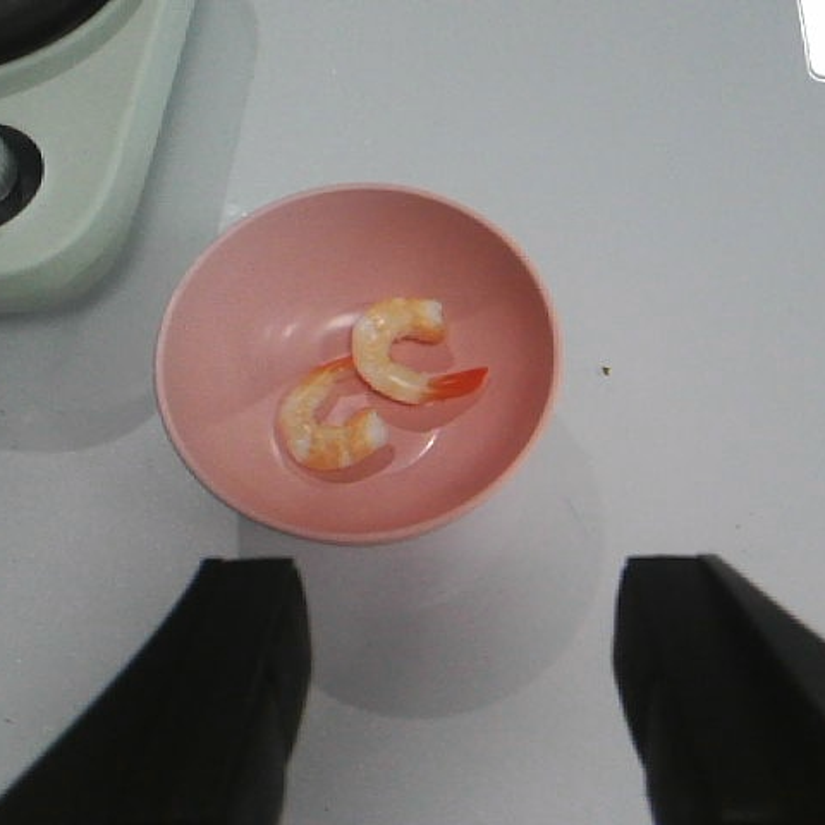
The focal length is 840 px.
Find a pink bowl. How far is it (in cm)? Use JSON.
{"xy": [265, 308], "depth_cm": 31.6}
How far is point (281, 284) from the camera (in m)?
0.31
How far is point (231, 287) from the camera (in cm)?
30.4
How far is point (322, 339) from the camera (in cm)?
32.8
